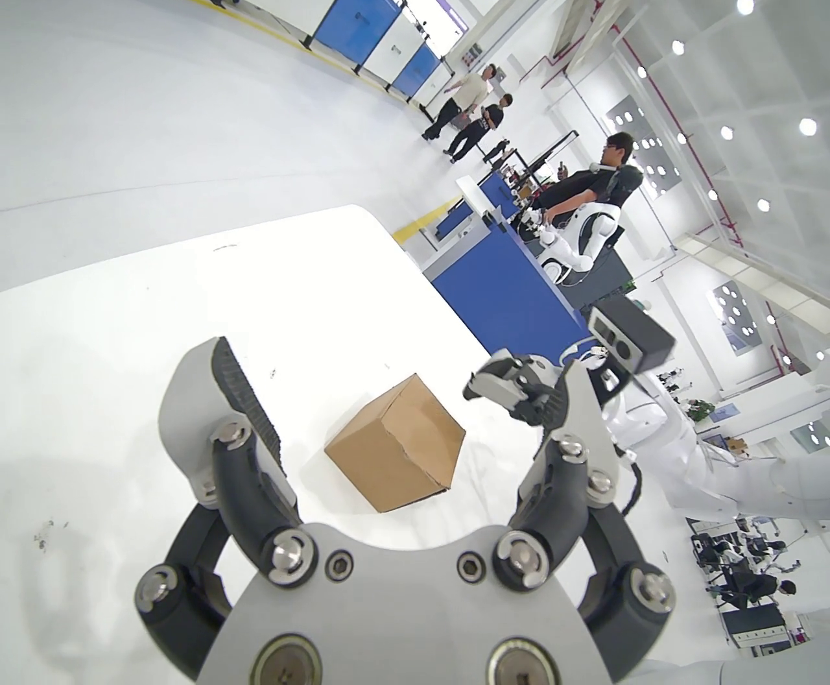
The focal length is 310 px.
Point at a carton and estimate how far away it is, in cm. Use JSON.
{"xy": [395, 451], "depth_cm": 25.0}
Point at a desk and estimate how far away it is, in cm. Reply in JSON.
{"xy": [130, 324], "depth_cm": 21.7}
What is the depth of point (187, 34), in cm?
178.3
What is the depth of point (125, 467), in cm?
17.7
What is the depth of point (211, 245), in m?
0.30
